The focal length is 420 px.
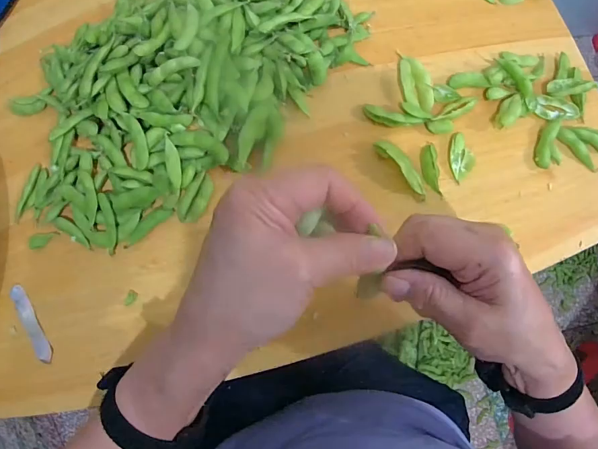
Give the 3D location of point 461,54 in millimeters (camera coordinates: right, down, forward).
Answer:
(149, -160, 344)

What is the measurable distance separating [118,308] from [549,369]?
31.7cm

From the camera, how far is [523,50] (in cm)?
34.3

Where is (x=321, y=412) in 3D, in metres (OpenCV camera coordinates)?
(0.016, 0.189, 0.386)

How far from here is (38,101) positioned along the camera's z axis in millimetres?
338

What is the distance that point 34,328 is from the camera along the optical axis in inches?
12.12

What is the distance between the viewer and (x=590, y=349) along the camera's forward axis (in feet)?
3.107

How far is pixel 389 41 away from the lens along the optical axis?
346mm

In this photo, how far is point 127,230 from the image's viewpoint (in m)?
0.317

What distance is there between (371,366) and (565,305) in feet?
2.915

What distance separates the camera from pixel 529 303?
7.35 inches

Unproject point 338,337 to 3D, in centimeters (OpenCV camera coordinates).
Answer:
(2.8, 8.6, 30.5)

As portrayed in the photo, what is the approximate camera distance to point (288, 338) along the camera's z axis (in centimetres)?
31.0

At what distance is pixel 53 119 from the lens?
1.141ft
